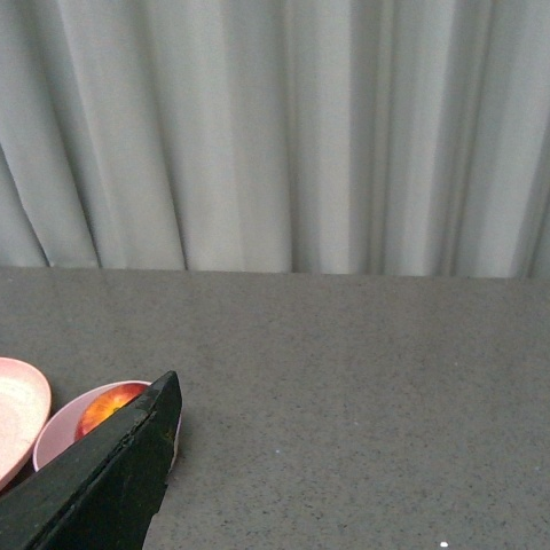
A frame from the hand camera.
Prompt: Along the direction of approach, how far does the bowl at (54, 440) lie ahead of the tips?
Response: 19.9 centimeters

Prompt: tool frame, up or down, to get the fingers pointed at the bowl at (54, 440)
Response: Down

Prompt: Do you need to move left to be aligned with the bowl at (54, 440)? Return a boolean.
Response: True

